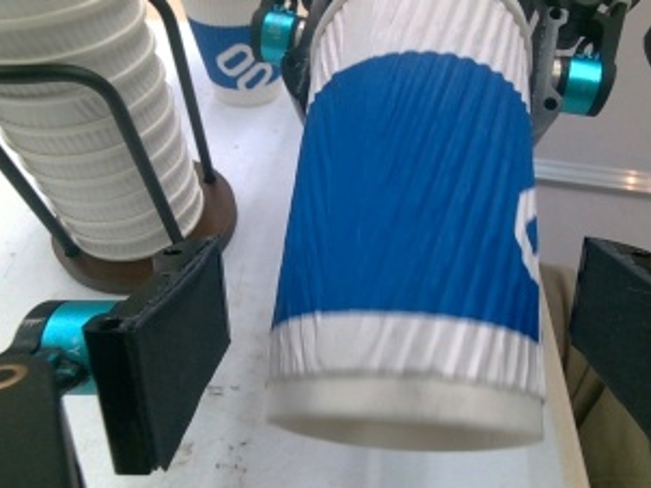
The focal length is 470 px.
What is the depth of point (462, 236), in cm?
7.9
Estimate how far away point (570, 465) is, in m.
0.210
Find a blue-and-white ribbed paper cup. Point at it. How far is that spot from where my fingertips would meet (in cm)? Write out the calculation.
Where the fingertips would meet: pixel (397, 289), depth ≈ 11.4 cm
Blue-and-white ribbed paper cup: pixel (406, 350), depth ≈ 7.2 cm
Ahead = object depth − fingertip depth = 7.2 − 11.4 = -4.2 cm
Right of the fingertips ≈ -0.2 cm
Down from the fingertips ≈ 0.7 cm
Distance = √(ahead² + right² + down²) = √((-4.2)² + (-0.2)² + 0.7²) = 4.3 cm
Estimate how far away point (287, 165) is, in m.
0.334
